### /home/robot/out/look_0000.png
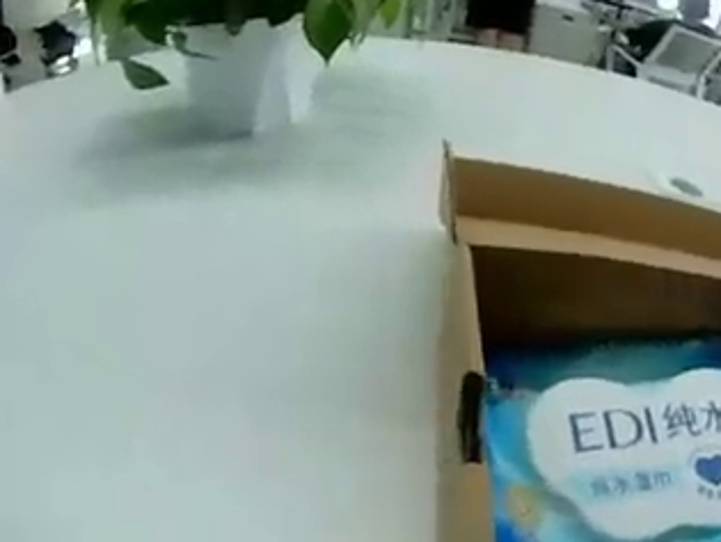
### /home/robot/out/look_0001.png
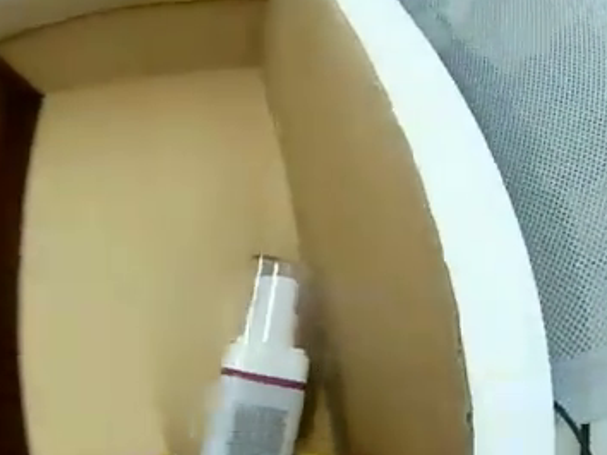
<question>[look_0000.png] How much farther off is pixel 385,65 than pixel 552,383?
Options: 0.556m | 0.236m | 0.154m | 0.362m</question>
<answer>0.556m</answer>
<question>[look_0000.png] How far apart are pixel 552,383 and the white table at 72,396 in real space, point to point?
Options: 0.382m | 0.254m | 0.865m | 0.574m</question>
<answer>0.254m</answer>
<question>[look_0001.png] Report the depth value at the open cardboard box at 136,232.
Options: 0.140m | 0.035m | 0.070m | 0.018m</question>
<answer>0.140m</answer>
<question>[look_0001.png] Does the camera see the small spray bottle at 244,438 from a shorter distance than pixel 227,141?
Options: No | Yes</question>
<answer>Yes</answer>
